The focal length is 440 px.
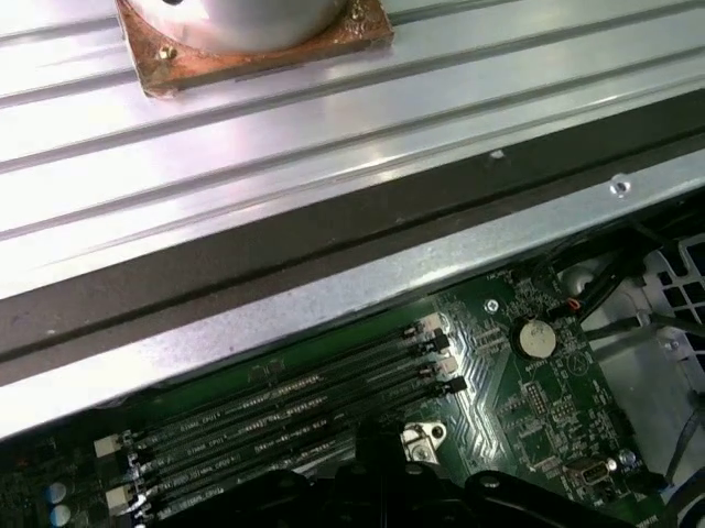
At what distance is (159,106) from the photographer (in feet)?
0.831

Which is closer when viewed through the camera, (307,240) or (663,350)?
(307,240)

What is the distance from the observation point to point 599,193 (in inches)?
3.13

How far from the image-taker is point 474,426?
0.215 metres

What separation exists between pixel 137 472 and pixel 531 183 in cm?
18.8

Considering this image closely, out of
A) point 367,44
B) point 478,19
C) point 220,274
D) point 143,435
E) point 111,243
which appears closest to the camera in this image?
point 220,274

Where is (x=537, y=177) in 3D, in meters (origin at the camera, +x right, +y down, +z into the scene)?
(0.033, -0.016, 0.077)

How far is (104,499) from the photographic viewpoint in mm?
186

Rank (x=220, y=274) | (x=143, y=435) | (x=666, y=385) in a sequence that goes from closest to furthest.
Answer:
(x=220, y=274)
(x=143, y=435)
(x=666, y=385)

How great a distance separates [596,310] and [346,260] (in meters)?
0.239

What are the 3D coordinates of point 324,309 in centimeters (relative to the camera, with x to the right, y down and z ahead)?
(-0.4, 0.6, 6.7)

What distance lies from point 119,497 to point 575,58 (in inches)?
14.56

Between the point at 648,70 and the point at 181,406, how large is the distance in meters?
0.370

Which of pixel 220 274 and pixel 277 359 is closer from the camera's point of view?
pixel 220 274

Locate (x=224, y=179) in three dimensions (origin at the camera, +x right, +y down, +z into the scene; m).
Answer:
(-0.072, -0.051, 0.247)

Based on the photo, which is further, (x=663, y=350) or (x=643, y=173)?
(x=663, y=350)

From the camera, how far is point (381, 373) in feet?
0.698

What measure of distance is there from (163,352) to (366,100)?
0.243 meters

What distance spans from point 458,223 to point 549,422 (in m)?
0.189

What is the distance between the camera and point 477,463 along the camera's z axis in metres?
0.211

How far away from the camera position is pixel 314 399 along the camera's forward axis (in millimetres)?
206

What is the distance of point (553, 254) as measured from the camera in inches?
9.17

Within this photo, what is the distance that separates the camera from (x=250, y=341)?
6.5 centimetres
